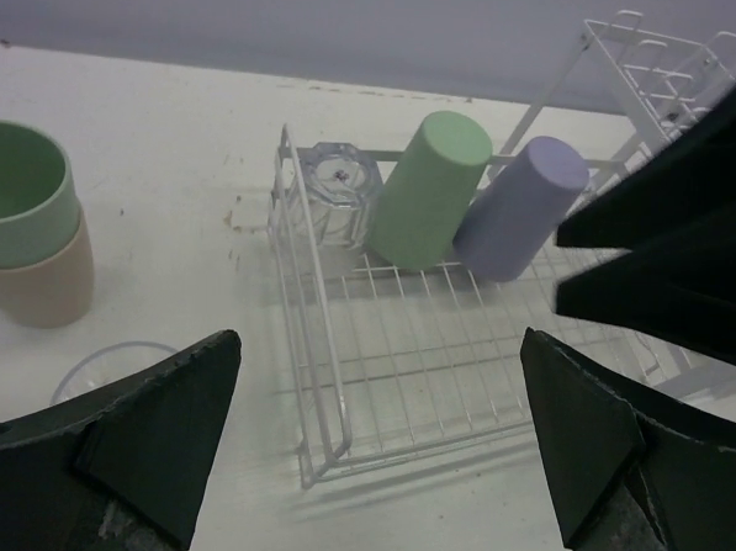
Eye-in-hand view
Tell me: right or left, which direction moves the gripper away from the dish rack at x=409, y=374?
left
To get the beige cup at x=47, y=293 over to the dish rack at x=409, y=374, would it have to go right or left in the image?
right
